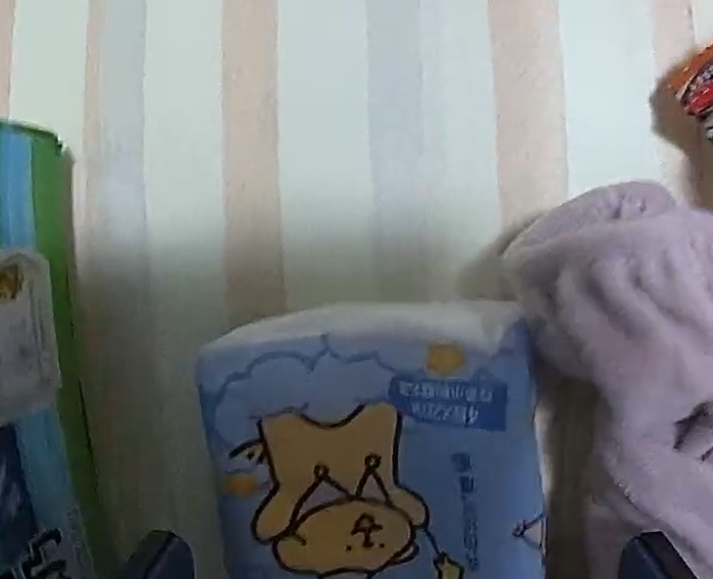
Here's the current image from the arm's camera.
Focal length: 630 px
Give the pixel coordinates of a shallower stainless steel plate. not visible
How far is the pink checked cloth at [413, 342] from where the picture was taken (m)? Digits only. pink checked cloth not found
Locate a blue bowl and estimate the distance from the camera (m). blue bowl not found
